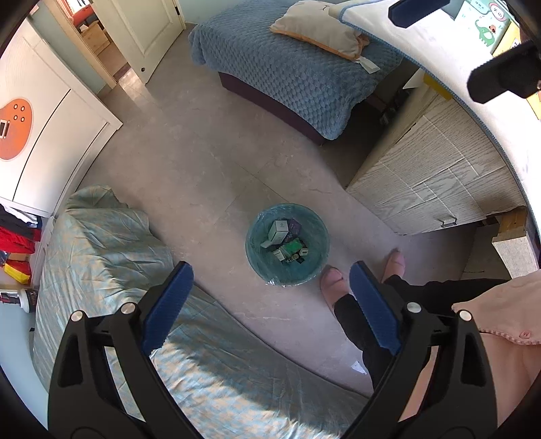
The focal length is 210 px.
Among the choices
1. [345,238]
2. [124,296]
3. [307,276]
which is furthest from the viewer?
[345,238]

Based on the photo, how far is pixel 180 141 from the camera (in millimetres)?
958

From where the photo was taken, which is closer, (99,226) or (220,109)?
(99,226)

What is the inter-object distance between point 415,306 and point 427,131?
0.422 metres

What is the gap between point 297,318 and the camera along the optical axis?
2.595 ft

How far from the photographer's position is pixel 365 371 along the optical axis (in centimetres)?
74.0

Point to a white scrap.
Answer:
(359, 366)

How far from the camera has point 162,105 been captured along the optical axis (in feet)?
3.346

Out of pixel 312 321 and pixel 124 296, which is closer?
pixel 124 296

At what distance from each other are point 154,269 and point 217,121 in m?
0.768

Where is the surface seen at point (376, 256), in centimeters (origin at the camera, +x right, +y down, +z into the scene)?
(46.6, 18.1, 83.0)

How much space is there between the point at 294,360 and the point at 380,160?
0.857 m

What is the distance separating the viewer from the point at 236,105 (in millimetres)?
984

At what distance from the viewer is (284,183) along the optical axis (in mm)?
896

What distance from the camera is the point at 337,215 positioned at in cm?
86.6

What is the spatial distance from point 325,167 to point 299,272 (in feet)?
1.650

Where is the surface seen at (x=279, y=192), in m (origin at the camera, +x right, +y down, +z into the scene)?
(0.031, -0.097, 0.888)

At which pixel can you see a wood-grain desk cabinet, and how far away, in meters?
(436,176), 0.392 meters

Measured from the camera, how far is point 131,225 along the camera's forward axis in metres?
0.698

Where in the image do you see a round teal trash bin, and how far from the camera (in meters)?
(252, 243), 0.592 meters

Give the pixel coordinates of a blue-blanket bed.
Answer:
(287, 68)
